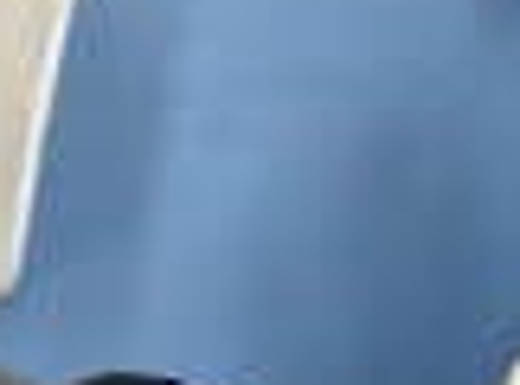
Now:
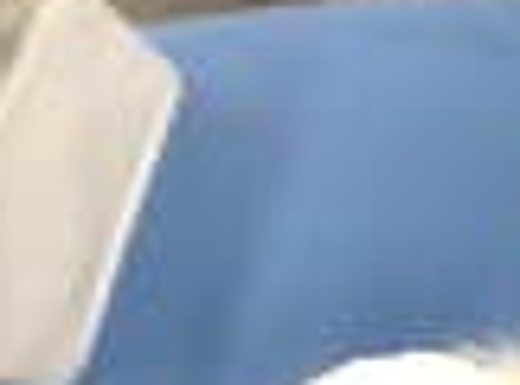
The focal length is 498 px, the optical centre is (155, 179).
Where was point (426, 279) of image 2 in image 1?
[350, 101]
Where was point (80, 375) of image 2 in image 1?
[17, 278]
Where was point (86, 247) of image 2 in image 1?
[3, 143]
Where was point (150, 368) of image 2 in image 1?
[85, 256]
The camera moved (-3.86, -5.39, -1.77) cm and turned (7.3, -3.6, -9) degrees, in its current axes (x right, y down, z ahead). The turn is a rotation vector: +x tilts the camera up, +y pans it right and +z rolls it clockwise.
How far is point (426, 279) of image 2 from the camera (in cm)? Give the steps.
Same point in image 1: (350, 101)
Lens distortion: too large to triangulate
Depth ≈ 28.4 cm
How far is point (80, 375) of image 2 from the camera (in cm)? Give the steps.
Same point in image 1: (17, 278)
Lens distortion: too large to triangulate
Depth ≈ 42.5 cm
